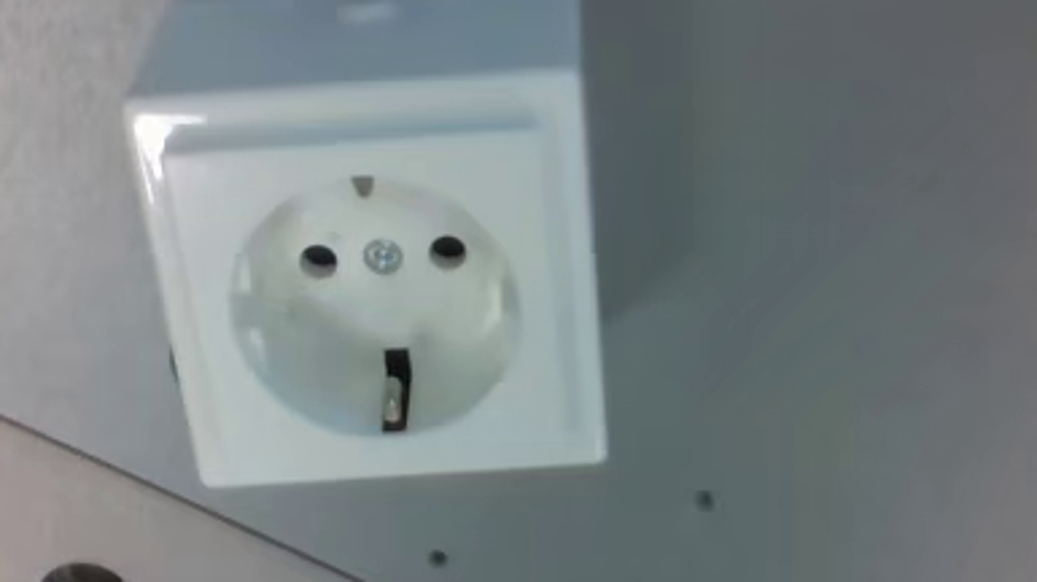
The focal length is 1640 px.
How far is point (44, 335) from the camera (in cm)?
28.4
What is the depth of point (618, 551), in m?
0.305
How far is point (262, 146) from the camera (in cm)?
21.6
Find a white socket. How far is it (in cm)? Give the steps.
Position in the image: (362, 152)
Edges: (154, 244), (589, 215)
Span in pixels = sqrt((589 - 154)**2 + (244 - 215)**2) = 436 px
Real span ~ 6.0 cm
Distance = focal length * real span / span in pixels = 1640 * 6.0 / 436 = 22.6 cm
